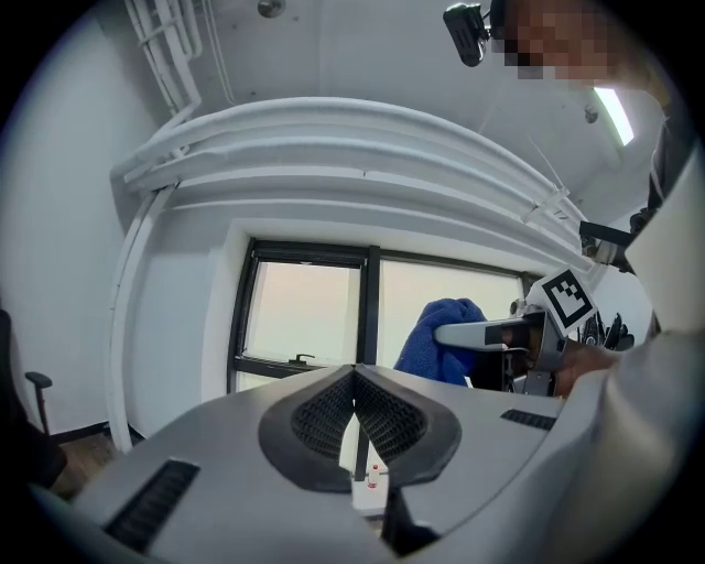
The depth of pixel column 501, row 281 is 1.381 m.
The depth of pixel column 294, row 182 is 0.909 m.
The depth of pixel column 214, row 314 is 0.785 m.
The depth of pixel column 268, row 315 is 1.107 m.
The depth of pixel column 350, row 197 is 0.981 m.
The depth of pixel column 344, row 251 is 1.203 m.
